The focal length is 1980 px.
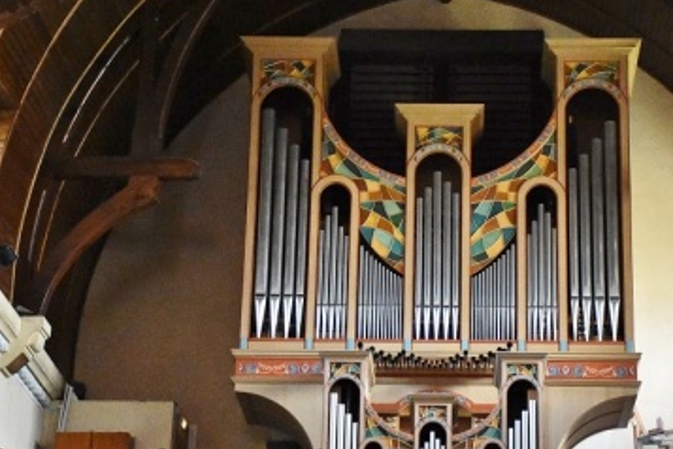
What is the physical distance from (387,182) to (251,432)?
350cm

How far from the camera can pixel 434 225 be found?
71.8 ft

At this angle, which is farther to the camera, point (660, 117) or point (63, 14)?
point (660, 117)

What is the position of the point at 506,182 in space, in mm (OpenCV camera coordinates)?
(1889, -473, 22054)

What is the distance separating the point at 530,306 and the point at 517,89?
11.2 ft

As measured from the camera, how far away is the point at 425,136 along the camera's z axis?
73.2ft

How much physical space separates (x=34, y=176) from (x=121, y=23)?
203 centimetres

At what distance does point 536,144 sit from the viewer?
2219 centimetres

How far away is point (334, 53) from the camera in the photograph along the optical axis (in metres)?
22.8

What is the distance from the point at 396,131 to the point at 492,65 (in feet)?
4.97

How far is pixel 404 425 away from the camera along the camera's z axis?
69.3 feet

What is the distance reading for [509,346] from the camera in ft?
69.6

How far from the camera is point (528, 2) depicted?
82.0 feet

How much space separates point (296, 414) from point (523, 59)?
5565 millimetres

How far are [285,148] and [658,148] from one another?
5.13 metres

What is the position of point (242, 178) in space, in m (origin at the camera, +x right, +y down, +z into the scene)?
(-1.17, -0.57, 24.73)

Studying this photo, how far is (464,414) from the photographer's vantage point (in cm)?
2097

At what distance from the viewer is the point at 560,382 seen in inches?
827

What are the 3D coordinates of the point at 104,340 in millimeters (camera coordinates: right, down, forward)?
(-2784, 1394, 23933)
